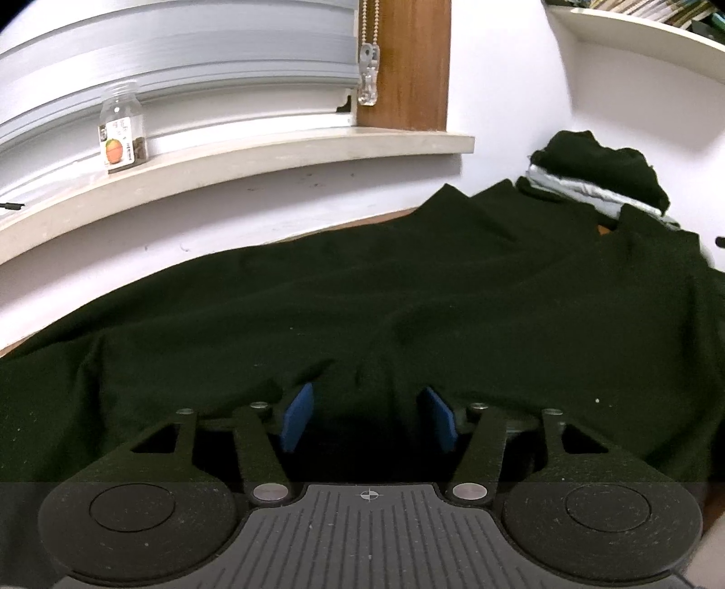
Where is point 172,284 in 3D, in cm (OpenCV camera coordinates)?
(-15.4, -2.1, 23.5)

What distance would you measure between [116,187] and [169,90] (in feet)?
0.476

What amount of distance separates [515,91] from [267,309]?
611 mm

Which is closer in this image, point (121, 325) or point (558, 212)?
point (121, 325)

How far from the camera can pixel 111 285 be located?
257 millimetres

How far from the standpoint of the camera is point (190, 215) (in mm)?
288

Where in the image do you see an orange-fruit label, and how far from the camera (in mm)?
[121, 129], 212 mm

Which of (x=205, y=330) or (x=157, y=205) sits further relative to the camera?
(x=157, y=205)

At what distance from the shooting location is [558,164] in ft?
1.928

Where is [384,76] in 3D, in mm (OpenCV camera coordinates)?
(20, -310, 373)

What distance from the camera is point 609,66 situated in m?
0.549

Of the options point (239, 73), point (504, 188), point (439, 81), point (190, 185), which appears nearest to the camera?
point (190, 185)

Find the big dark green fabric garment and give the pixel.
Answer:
(363, 308)

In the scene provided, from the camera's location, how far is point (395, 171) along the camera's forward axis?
42.6 cm

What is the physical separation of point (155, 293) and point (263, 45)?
0.305 metres

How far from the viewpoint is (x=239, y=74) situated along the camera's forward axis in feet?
0.954

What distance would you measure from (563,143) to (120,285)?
79.6cm

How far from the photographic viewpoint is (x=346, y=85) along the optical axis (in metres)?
0.388

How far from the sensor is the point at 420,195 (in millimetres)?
475

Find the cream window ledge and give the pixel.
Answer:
[272,154]

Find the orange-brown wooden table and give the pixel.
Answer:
[603, 230]
